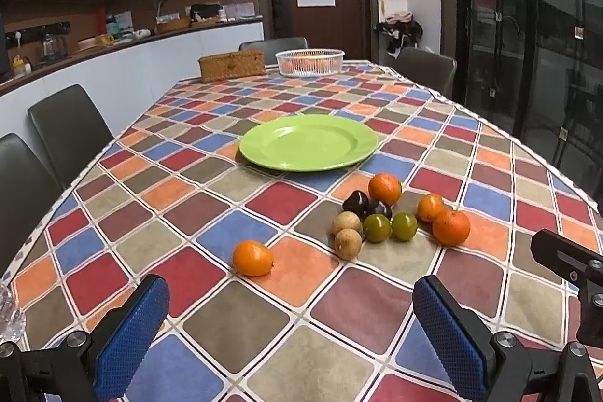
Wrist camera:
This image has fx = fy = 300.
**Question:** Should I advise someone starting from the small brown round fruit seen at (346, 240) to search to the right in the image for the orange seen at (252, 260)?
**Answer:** no

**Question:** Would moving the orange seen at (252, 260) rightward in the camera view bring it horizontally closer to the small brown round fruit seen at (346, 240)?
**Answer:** yes

